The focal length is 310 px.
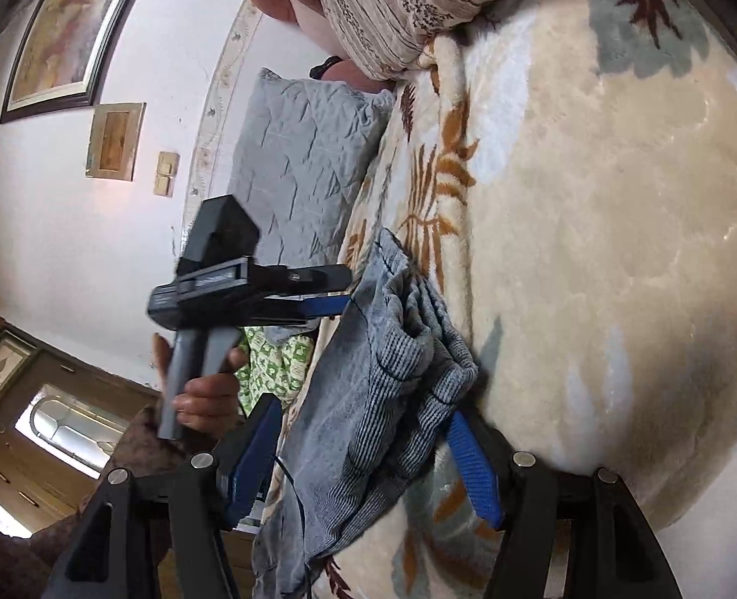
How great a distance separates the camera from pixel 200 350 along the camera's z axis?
0.224 meters

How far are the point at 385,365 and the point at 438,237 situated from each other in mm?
95

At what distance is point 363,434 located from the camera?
0.113m

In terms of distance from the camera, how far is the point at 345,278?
0.697 ft

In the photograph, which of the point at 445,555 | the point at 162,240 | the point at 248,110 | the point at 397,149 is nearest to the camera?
the point at 445,555

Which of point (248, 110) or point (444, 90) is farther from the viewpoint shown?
point (248, 110)

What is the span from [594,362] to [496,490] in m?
0.043

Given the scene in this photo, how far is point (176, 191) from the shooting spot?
0.943 meters

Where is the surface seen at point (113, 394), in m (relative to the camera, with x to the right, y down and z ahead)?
(-1.262, 0.453, 1.107)

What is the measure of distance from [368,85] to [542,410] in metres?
0.700

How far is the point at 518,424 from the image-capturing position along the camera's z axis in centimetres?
8.7

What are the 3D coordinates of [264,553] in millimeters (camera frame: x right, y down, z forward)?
(-166, 409, 359)

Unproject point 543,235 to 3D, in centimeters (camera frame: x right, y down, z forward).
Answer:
(5.9, -2.2, 9.1)

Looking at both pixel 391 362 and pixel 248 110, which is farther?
pixel 248 110

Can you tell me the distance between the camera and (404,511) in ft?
0.416

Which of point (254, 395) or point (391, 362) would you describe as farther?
point (254, 395)

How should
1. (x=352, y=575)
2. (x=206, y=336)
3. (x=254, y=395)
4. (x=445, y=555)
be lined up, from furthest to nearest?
(x=254, y=395) → (x=206, y=336) → (x=352, y=575) → (x=445, y=555)

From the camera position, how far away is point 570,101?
0.250ft

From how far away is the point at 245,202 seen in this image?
26.73 inches

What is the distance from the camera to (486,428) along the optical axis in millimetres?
91

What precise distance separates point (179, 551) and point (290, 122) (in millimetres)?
709

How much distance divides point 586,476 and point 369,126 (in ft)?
2.007

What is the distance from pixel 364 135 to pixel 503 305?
54.5cm
